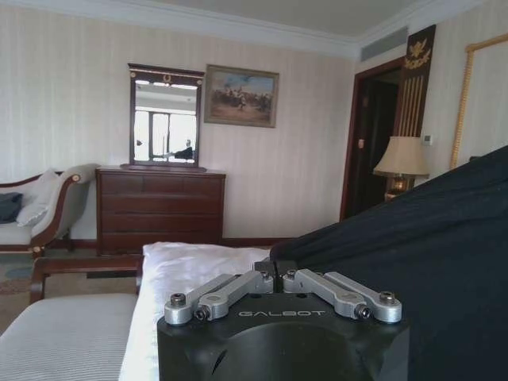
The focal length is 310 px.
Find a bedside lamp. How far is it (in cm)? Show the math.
Position in the image: (402, 164)
Endpoints: (376, 174), (422, 153)
Span in the image = √((422 − 376)² + (174 − 153)²) = 51 px
Physical span ≈ 38.6 cm
Depth = focal length × physical span / span in the image = 310 × 38.6 / 51 = 234.6 cm
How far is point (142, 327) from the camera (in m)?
0.951
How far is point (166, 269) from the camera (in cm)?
129.0
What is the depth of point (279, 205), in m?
3.746
